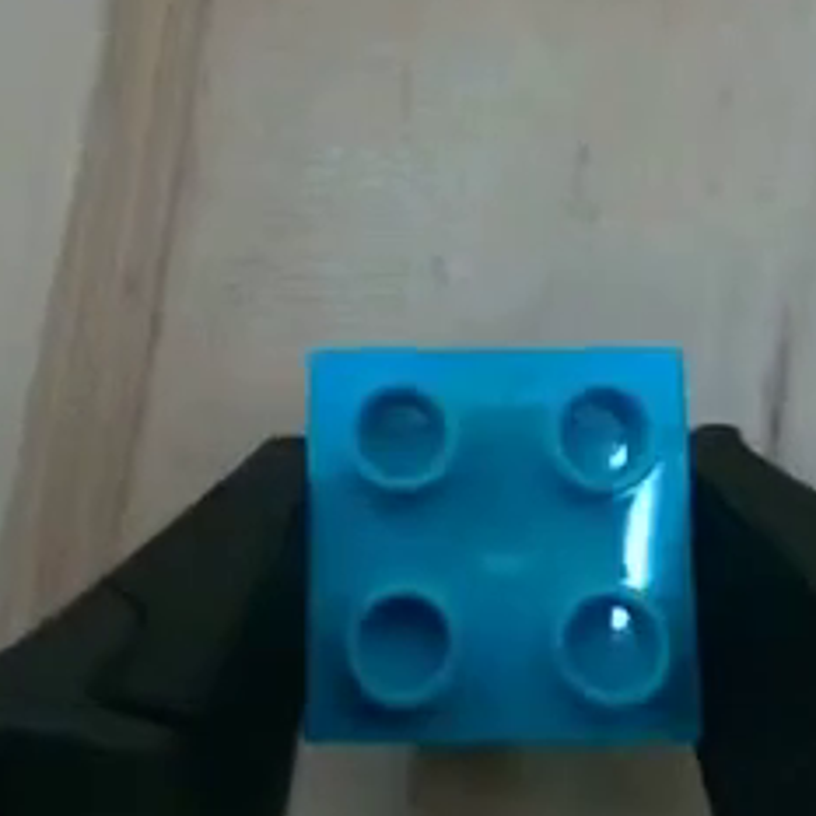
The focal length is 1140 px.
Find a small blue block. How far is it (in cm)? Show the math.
Pixel: (495, 457)
Opposite edges: (502, 351), (502, 740)
Apparent size = 740 − 351 = 389 px
Actual size ≈ 3.0 cm
Distance = focal length × actual size / apparent size = 1140 × 3.0 / 389 = 8.8 cm
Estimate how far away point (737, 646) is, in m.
0.080
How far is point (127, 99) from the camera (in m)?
0.124
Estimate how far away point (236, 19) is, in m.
0.125
